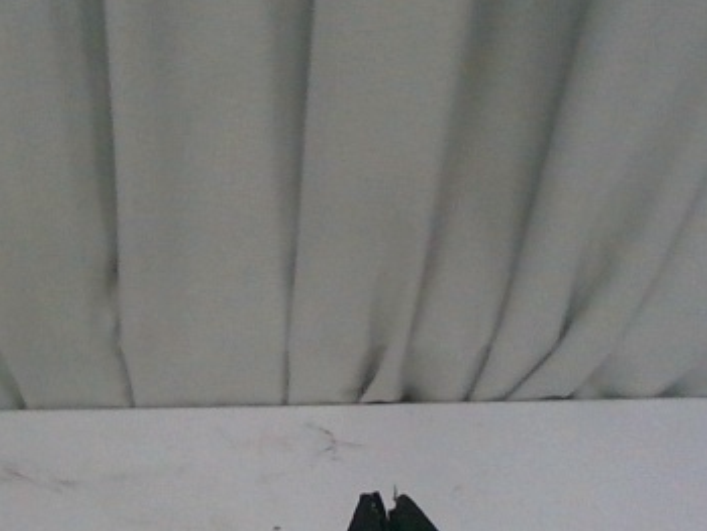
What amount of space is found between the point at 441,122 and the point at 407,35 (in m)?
0.045

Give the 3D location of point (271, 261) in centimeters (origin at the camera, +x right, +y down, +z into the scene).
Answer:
(-4.5, -0.2, 44.3)

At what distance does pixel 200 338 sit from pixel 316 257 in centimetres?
9.2

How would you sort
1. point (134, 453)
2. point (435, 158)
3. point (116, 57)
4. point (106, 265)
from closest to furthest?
point (116, 57), point (435, 158), point (106, 265), point (134, 453)

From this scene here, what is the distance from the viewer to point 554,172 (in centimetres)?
41.8

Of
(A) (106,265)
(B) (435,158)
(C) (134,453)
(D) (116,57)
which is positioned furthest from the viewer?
(C) (134,453)

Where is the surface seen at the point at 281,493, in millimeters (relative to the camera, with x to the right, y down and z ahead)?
(-41, 131, 452)

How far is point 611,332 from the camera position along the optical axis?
486mm

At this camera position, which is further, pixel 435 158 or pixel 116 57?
pixel 435 158

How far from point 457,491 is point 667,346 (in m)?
0.163

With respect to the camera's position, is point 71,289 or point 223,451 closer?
point 71,289

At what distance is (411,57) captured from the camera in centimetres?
37.1

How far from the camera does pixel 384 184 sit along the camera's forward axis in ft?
1.338

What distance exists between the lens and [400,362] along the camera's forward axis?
0.492 meters

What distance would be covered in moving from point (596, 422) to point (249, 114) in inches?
11.84

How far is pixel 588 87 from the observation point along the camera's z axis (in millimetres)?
393

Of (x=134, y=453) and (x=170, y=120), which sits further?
(x=134, y=453)

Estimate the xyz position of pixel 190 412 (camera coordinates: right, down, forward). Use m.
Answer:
(-0.105, 0.095, 0.508)

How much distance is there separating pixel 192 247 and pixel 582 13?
0.731 ft

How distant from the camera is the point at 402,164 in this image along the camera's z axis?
1.316 feet

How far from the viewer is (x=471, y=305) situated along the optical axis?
0.477 meters

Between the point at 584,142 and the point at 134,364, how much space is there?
28.1 cm

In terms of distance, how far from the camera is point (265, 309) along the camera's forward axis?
1.517ft
